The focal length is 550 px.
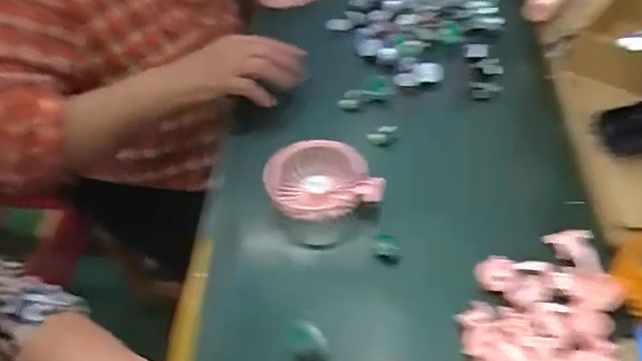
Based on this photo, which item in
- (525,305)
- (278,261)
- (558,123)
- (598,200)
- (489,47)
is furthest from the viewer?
(278,261)

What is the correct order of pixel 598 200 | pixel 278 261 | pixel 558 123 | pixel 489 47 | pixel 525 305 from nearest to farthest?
pixel 525 305 < pixel 598 200 < pixel 558 123 < pixel 489 47 < pixel 278 261

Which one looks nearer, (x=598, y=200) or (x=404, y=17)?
(x=598, y=200)

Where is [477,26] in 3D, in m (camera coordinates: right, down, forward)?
(0.203, -0.200, 0.718)

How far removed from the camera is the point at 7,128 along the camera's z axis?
60.5 cm

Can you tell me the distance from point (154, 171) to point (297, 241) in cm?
32.9

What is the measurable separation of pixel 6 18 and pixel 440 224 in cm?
53.6

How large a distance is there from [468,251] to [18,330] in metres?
0.46

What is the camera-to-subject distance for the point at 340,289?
3.406ft

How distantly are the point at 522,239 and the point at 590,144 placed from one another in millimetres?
122

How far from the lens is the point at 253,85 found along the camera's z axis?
0.62m

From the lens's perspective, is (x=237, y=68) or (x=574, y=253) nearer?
(x=574, y=253)

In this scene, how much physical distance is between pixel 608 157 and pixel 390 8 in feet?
1.14

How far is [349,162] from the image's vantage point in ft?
1.82

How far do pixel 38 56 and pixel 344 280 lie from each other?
63.4 centimetres

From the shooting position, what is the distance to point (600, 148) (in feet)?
1.76

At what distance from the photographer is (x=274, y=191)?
21.76 inches

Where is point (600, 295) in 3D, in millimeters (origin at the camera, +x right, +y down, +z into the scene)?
(223, 92, 442)

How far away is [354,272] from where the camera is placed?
1.02m

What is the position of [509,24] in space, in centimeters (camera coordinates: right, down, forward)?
(23.8, -19.7, 70.0)

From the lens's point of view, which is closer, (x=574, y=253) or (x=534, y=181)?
(x=574, y=253)

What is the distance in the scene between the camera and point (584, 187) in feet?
1.74

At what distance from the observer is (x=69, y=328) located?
389 millimetres
